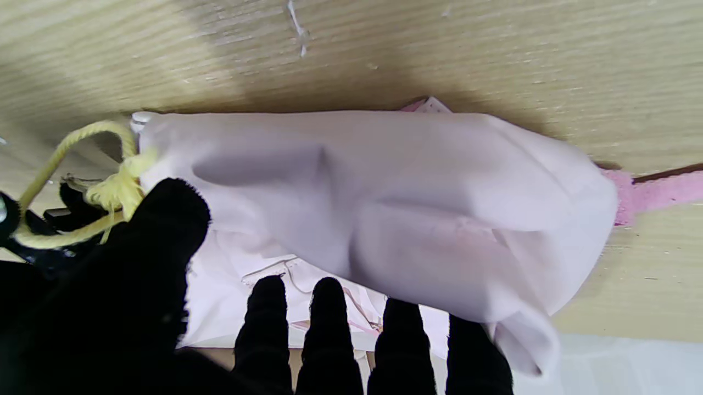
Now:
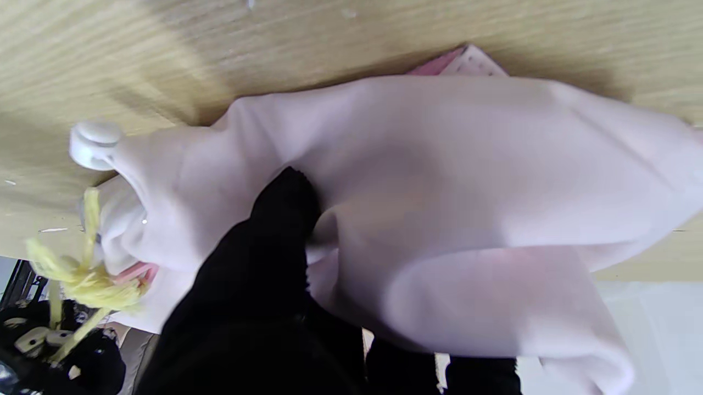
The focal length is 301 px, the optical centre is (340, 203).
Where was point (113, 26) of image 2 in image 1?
[196, 58]
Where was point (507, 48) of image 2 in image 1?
[486, 100]
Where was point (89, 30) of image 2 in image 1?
[176, 59]
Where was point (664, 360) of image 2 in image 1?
out of view
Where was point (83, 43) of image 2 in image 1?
[168, 68]
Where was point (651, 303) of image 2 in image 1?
[638, 359]
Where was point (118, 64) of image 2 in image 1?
[189, 86]
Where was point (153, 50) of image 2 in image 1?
[220, 78]
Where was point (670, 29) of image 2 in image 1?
[603, 96]
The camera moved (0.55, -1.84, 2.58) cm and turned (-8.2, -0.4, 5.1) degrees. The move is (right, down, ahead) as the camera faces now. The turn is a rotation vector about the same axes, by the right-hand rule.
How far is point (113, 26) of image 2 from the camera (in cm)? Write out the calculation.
Same point in image 1: (196, 58)
Lens distortion: small
Corrected for the turn = (196, 58) rotated by (8.2, 0.4, -5.1) degrees = (172, 16)
Disparity in x = 172 - 113 = 59 px
Pixels from centre = 172 - 340 = -168 px
Depth = (focal length × move right - pixels from centre × move ahead) / disparity = (301 × 0.55 - (-168) × 2.58) / 59 = (165.55 - (-433.44)) / 59 = 598.99 / 59 = 10.2 cm
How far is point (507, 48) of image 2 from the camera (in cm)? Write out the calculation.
Same point in image 1: (486, 100)
Lens distortion: small
Corrected for the turn = (486, 100) rotated by (8.2, 0.4, -5.1) degrees = (486, 35)
Disparity in x = 486 - 507 = -21 px
Pixels from centre = 486 - 340 = 146 px
Depth = (focal length × move right - pixels from centre × move ahead) / disparity = (301 × 0.55 - 146 × 2.58) / (-21) = (165.55 - 376.68) / (-21) = -211.13 / (-21) = 10.1 cm
